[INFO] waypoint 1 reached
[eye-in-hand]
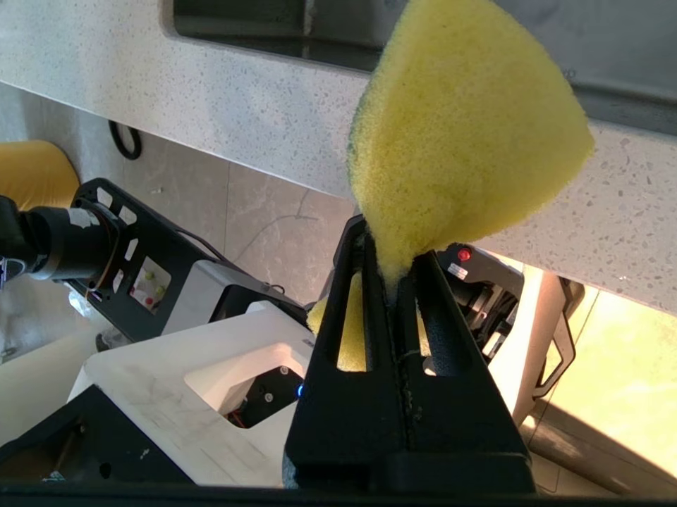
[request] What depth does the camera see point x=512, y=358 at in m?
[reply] Approximately 1.000 metres.
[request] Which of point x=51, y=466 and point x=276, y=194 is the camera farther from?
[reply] The more distant is point x=276, y=194.
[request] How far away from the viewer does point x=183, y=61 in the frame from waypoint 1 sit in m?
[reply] It's 0.431 metres away.
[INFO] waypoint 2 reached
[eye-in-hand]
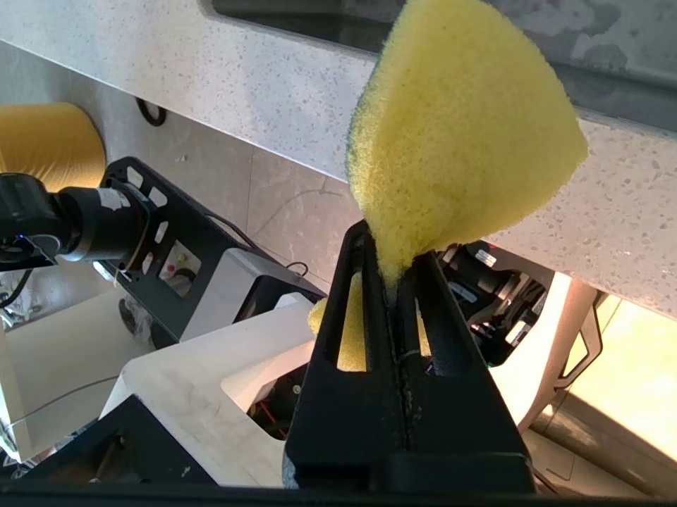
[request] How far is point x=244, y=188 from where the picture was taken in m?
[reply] Maybe 1.727 metres.
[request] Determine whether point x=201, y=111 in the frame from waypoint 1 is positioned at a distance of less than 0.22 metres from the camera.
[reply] nope
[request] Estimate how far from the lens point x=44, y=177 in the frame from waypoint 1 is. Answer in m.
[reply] Estimated at 2.045 metres.
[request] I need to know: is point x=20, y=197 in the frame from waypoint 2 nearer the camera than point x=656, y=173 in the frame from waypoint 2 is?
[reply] nope
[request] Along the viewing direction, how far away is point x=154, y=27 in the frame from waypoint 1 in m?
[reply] Looks like 0.437 metres.
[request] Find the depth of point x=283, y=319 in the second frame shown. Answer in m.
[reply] Depth: 0.418 metres.
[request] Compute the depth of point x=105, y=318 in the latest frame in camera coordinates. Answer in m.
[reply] About 2.014 metres.
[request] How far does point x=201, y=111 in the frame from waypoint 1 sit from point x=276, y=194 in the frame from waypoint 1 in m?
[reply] Roughly 1.141 metres in a straight line.
